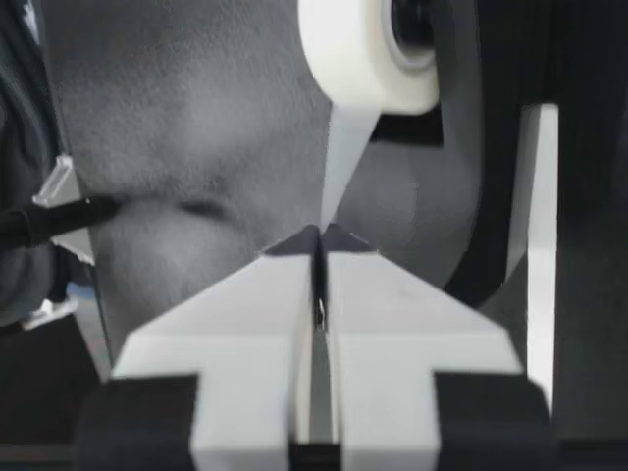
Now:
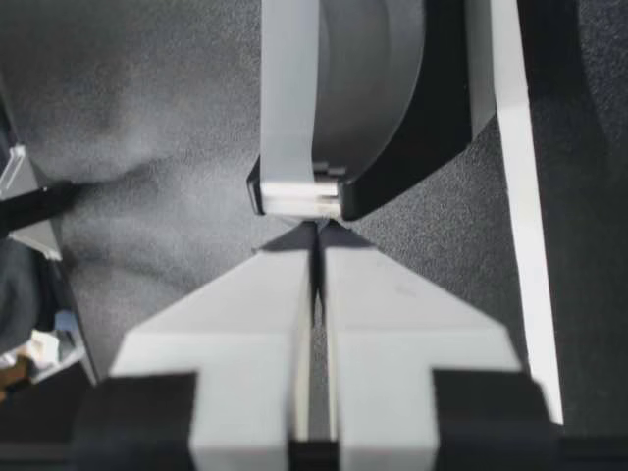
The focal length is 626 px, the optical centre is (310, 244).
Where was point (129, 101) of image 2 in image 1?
[181, 143]
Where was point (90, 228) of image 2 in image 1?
[127, 242]
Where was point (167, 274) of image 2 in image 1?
hidden
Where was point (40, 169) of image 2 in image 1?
[85, 181]
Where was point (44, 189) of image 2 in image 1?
[87, 201]
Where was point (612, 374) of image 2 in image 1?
out of view
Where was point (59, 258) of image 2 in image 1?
[92, 263]
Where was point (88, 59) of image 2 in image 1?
[147, 97]
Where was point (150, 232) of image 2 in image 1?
[186, 259]
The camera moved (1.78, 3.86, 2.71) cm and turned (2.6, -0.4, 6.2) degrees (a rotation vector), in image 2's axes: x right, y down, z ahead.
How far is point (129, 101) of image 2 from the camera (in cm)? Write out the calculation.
Match in image 1: (181, 143)
Lens distortion: small
Without the rotation = (181, 143) rotated by (-2.6, 0.4, -6.2) degrees = (178, 186)
Parallax in y = 186 - 101 = 85 px
Pixels from centre = 186 - 244 = -58 px
Depth = (focal length * move down - pixels from centre * move ahead) / parallax = (626 * 3.86 - (-58) * 2.71) / 85 = (2416.36 - (-157.18)) / 85 = 2573.54 / 85 = 30.3 cm
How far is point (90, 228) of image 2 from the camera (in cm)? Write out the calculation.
Match in image 1: (127, 242)
Lens distortion: small
Without the rotation = (127, 242) rotated by (-2.6, 0.4, -6.2) degrees = (134, 290)
Parallax in y = 290 - 228 = 62 px
Pixels from centre = 290 - 244 = 46 px
Depth = (focal length * move down - pixels from centre * move ahead) / parallax = (626 * 3.86 - 46 * 2.71) / 62 = (2416.36 - 124.66) / 62 = 2291.7 / 62 = 37.0 cm
